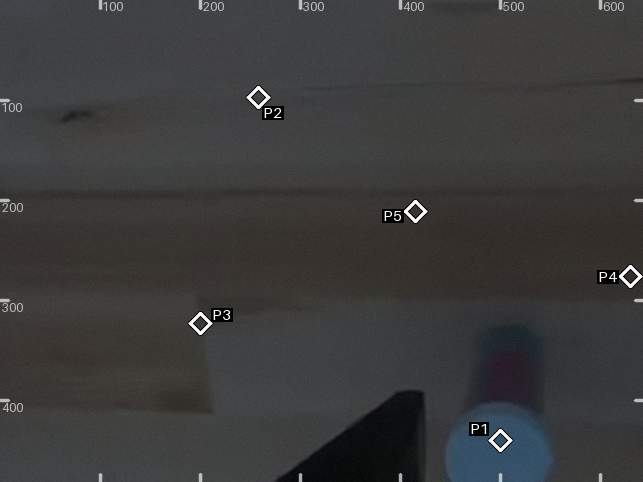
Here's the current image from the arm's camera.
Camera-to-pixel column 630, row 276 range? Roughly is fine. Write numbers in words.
eight inches
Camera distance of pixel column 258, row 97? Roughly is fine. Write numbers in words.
nine inches
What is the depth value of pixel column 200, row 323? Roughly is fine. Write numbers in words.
ten inches
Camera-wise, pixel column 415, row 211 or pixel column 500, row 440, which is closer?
pixel column 500, row 440
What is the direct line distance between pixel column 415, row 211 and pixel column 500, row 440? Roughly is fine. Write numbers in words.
three inches
